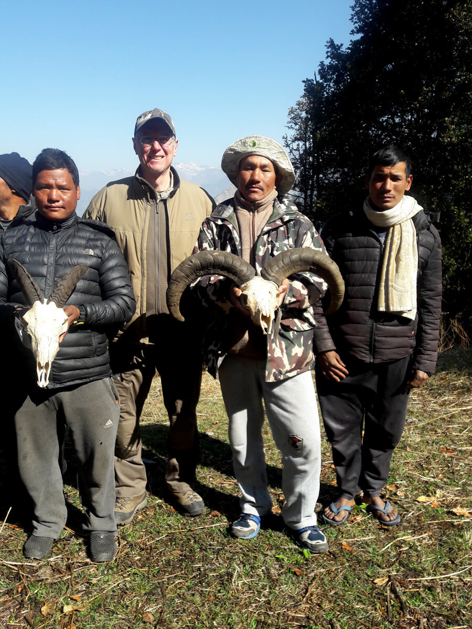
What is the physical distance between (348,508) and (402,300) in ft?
6.01

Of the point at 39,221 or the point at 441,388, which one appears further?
the point at 441,388

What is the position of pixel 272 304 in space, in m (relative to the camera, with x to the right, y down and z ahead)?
(0.24, -0.06, 3.16)

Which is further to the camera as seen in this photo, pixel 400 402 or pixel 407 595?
pixel 400 402

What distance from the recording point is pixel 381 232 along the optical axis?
3.89m

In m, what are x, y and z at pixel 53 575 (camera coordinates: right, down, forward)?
(-1.31, 1.88, 3.45)

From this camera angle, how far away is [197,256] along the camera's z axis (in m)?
3.28

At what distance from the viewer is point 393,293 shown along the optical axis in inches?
147

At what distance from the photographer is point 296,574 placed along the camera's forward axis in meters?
3.43

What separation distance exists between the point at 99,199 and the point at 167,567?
119 inches

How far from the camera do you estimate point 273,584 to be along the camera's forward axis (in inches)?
131

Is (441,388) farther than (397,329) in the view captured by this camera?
Yes

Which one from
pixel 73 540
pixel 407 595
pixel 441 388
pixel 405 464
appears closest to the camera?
pixel 407 595

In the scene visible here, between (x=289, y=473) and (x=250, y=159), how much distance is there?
7.75ft

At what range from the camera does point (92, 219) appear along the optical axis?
3854mm

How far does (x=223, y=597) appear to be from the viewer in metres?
3.23

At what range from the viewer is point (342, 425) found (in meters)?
4.14

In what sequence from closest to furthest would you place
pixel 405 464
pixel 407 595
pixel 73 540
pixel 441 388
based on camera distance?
pixel 407 595 → pixel 73 540 → pixel 405 464 → pixel 441 388

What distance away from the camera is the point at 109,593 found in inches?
129

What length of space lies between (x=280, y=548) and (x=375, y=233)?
101 inches

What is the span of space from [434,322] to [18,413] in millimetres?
3342

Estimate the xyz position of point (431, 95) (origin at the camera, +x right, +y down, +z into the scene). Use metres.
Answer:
(3.97, -4.44, 9.75)

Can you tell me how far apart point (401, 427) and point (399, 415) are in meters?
0.12
